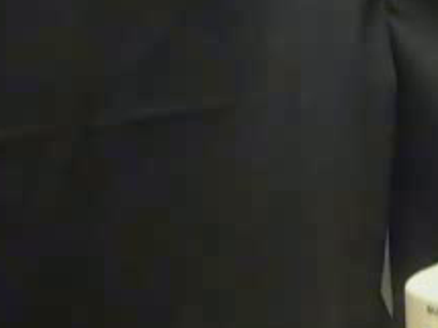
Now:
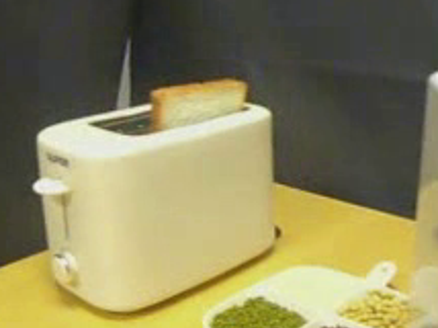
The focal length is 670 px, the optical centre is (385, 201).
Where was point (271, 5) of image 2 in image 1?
out of view
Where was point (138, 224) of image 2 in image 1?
out of view
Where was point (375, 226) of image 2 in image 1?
out of view
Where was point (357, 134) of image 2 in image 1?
out of view
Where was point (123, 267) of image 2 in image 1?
out of view
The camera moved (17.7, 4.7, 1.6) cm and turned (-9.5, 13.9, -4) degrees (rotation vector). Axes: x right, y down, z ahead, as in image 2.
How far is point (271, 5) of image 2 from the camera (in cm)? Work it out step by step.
Same point in image 1: out of view, so can't triangulate
Estimated depth ≈ 87.4 cm
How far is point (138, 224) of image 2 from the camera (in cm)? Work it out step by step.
Same point in image 1: out of view, so can't triangulate
Estimated depth ≈ 50.9 cm
